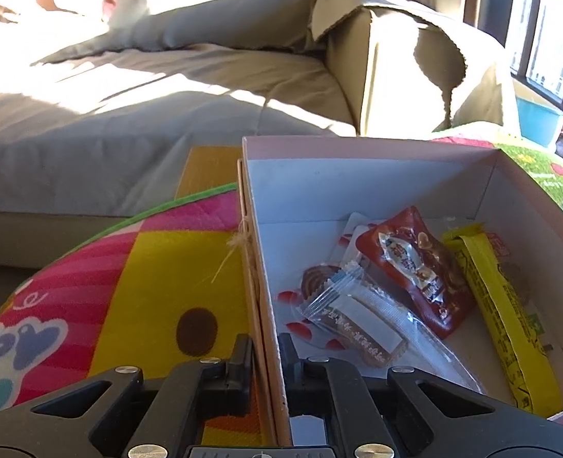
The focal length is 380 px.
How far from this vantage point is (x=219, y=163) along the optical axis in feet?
1.153

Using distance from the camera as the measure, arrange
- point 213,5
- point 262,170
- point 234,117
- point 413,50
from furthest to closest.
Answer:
point 213,5
point 234,117
point 413,50
point 262,170

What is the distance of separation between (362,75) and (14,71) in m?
1.146

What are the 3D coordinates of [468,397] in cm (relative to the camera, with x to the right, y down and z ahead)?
(4.3, 3.7, 7.4)

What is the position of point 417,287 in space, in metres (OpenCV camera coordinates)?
(0.075, 0.031, 0.201)

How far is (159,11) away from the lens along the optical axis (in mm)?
1002

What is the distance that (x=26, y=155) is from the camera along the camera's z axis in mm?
622

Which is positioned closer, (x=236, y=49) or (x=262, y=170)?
(x=262, y=170)

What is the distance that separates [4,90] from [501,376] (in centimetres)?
119.4

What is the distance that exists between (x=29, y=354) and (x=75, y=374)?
3.5 cm

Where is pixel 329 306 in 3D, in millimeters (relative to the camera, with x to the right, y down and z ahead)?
(23, 38, 184)

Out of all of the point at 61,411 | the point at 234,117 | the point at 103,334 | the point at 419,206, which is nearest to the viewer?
the point at 61,411

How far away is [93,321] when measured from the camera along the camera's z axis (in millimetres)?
188

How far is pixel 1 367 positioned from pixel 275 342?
165 millimetres

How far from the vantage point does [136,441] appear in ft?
0.192

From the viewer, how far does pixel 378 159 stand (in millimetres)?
243

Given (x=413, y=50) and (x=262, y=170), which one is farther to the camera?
(x=413, y=50)

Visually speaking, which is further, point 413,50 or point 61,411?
point 413,50

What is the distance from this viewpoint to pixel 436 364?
0.162 metres

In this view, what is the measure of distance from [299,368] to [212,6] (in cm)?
116.8

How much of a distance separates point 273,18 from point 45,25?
2.483ft

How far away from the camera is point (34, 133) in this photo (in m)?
0.618

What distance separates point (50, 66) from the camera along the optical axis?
965 mm
